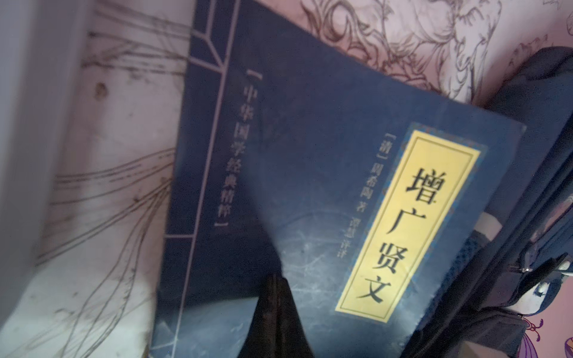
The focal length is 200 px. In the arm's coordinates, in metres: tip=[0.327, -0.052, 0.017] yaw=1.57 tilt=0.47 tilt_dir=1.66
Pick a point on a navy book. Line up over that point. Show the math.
Navy book: at (337, 174)
Spot straight below the gripper: (263, 271)
Gap right in the image ~ 0.028 m
Gap up in the image ~ 0.052 m
Image right, in the arm's axes = (cos(yaw), sin(yaw)) = (cos(1.57), sin(1.57)) = (0.001, 1.000)
Image up, in the arm's axes = (-sin(yaw), cos(yaw)) = (-1.000, 0.001)
Move = gap right * image right + gap up * image up = 0.028 * (0.001, 1.000) + 0.052 * (-1.000, 0.001) = (-0.052, 0.028) m
Goal = tip + move = (0.327, -0.052) + (-0.052, 0.028) = (0.275, -0.024) m
Distance to move = sqrt((-0.052)**2 + 0.028**2) = 0.059 m
Already lined up (within 0.02 m)? 0.059 >= 0.02, so no
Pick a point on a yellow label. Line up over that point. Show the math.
Yellow label: at (436, 162)
Spot straight below the gripper: (263, 271)
Gap right in the image ~ 0.072 m
Gap up in the image ~ 0.054 m
Image right, in the arm's axes = (cos(yaw), sin(yaw)) = (cos(1.57), sin(1.57)) = (0.001, 1.000)
Image up, in the arm's axes = (-sin(yaw), cos(yaw)) = (-1.000, 0.001)
Move = gap right * image right + gap up * image up = 0.072 * (0.001, 1.000) + 0.054 * (-1.000, 0.001) = (-0.054, 0.072) m
Goal = tip + move = (0.327, -0.052) + (-0.054, 0.072) = (0.273, 0.020) m
Distance to move = sqrt((-0.054)**2 + 0.072**2) = 0.090 m
Already lined up (within 0.02 m)? 0.090 >= 0.02, so no
